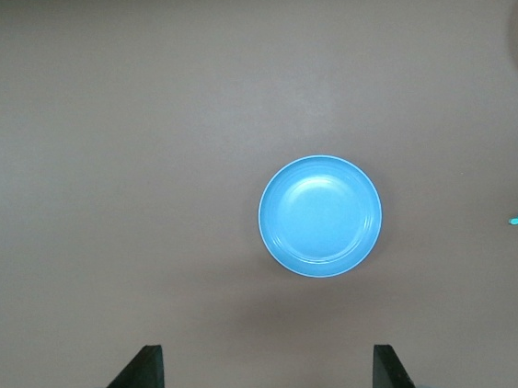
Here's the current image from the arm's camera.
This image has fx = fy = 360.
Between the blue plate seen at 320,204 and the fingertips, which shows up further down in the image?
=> The fingertips are further down in the image.
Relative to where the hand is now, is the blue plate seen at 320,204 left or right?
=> Right, no doubt.
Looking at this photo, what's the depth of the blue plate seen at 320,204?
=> Estimated at 58.6cm.
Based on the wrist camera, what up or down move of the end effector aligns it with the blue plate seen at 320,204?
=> You need 4.7cm up.
